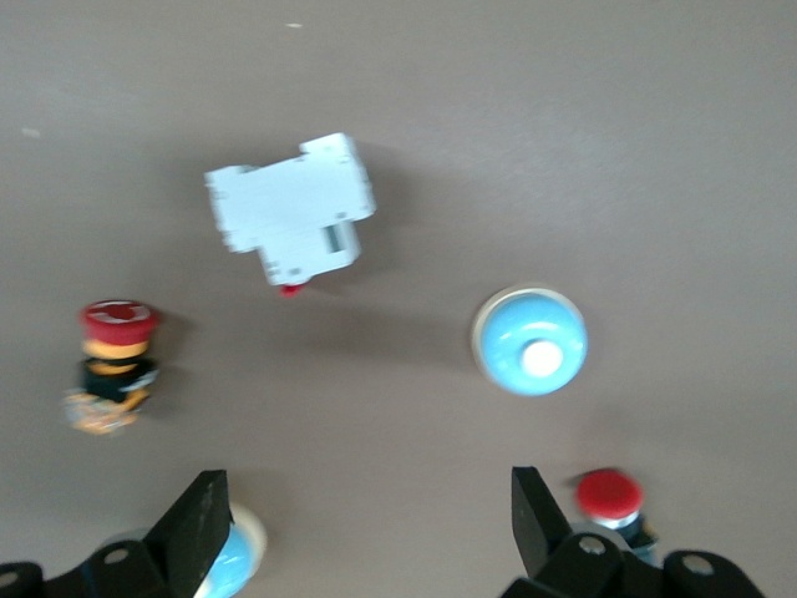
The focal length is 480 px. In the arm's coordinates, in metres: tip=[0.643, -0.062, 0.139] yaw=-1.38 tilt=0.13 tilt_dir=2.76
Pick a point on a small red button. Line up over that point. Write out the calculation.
Small red button: pixel (607, 496)
Going straight down, the gripper lands at: (397, 346)
Offset right in the picture ≈ 0.128 m
Offset up in the picture ≈ -0.089 m
Picture right, in the arm's axes = (cos(yaw), sin(yaw)) = (cos(-1.38), sin(-1.38)) = (0.190, -0.982)
Picture up, in the arm's axes = (-sin(yaw), cos(yaw)) = (0.982, 0.190)
Move = offset right · picture right + offset up · picture up = 0.128 · (0.190, -0.982) + (-0.089) · (0.982, 0.190) = (-0.063, -0.143) m
New position = tip + move = (0.643, -0.062) + (-0.063, -0.143) = (0.580, -0.205) m
Distance to move = √((-0.063)² + (-0.143)²) = 0.156 m
Lined up already (within 0.02 m)? 0.156 ≥ 0.02, so no
